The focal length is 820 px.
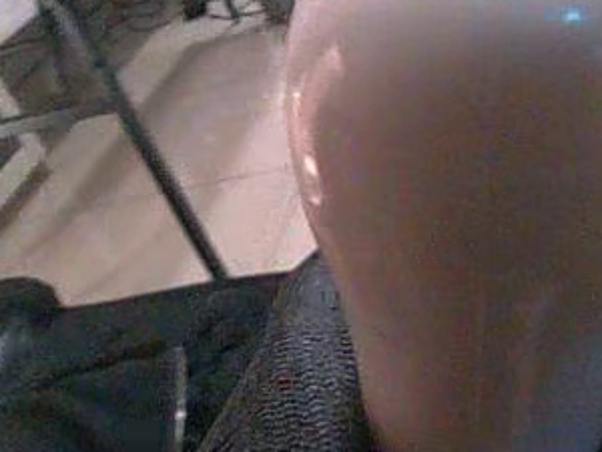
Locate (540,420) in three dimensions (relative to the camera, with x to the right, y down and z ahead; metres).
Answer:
(0.017, 0.014, 0.055)

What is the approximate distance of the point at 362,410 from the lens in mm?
65

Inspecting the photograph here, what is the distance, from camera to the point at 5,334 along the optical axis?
1.14 metres

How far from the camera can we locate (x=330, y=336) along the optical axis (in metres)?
0.07

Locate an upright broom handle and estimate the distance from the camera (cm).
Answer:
(514, 147), 5.9 cm

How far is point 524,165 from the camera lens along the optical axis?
59 mm

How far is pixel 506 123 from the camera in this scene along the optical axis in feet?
0.19

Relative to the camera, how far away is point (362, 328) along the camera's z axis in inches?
2.22

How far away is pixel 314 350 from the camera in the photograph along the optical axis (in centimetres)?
6.7

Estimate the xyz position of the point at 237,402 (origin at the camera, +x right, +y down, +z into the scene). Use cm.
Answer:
(-0.5, 1.5, 7.2)

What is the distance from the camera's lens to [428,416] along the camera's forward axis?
0.06m
